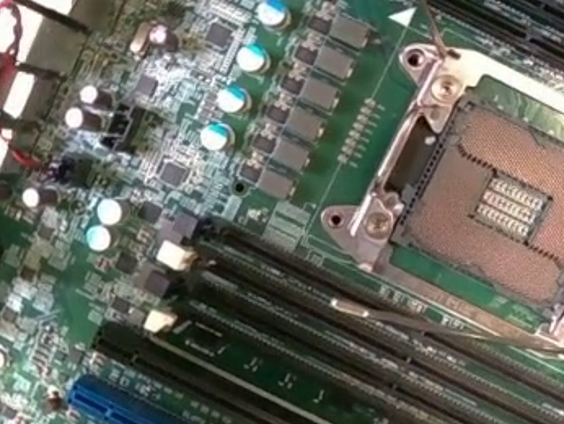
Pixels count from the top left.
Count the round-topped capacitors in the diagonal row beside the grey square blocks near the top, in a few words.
Four capacitors
How much distance separates the camera from the surface at (67,72)?
8.4 inches from the camera.
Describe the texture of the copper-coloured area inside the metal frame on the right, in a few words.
Dense grid of tiny dots
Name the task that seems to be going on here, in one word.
Assembly
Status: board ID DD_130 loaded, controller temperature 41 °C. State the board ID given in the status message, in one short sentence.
The board ID is DD_130.
